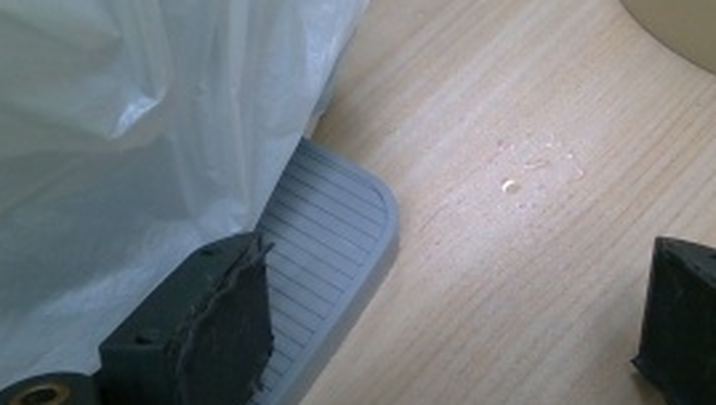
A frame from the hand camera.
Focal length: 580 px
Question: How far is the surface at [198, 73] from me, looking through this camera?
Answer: about 8.6 cm

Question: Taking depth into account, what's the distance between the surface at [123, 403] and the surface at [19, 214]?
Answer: about 3.3 cm

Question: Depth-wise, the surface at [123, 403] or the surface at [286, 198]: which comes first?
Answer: the surface at [123, 403]

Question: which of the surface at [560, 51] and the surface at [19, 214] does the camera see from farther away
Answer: the surface at [560, 51]

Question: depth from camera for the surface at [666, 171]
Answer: about 12.8 cm

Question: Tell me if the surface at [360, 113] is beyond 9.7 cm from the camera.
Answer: yep

